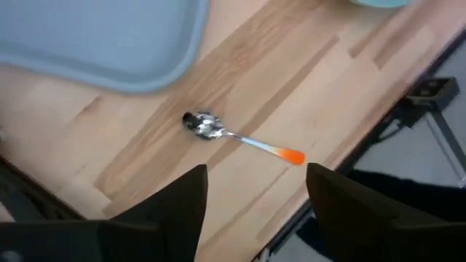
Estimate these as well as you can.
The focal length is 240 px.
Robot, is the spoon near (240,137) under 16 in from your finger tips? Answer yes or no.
Yes.
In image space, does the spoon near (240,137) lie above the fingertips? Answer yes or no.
Yes.
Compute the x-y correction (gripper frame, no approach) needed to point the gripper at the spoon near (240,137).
0.2 in left, 2.0 in down.
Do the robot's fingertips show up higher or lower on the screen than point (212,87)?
Lower.
